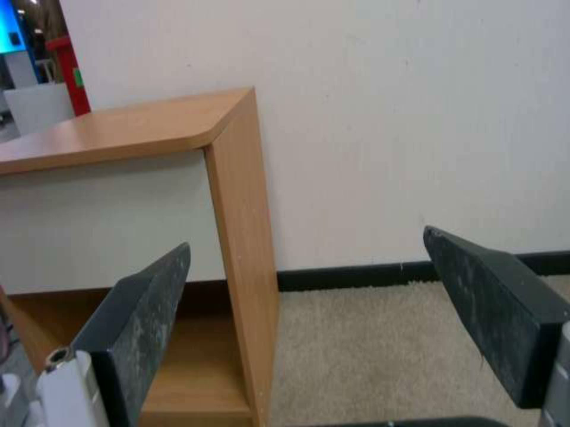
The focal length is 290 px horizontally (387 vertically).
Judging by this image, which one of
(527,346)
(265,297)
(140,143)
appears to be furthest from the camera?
(265,297)

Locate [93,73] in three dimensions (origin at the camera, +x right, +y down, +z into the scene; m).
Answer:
(-0.456, -0.250, 0.681)

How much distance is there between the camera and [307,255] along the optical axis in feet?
2.696

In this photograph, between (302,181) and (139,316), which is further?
(302,181)

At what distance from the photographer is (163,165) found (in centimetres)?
36.7

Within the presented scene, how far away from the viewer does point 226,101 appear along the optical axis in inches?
20.91

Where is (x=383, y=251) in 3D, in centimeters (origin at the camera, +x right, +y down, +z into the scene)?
(27.1, 7.8, 80.7)

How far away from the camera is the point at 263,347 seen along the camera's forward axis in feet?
1.894

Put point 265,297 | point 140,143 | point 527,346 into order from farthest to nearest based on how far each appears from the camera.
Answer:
point 265,297
point 140,143
point 527,346

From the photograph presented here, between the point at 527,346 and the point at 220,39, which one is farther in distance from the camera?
the point at 220,39

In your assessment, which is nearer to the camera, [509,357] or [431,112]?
[509,357]

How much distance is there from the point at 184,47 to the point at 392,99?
1.583 ft

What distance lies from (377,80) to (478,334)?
63.6 cm

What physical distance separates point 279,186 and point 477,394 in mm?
546

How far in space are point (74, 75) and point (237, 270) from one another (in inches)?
30.20

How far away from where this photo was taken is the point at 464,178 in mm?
724

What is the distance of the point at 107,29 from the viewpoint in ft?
2.128

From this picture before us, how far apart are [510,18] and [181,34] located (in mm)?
709

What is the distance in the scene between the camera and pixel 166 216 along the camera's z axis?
39.9cm

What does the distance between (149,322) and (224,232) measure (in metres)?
0.308

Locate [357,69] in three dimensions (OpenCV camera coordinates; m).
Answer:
(0.160, -0.245, 0.653)

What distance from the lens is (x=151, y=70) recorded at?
671 millimetres

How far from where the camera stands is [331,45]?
63.9cm
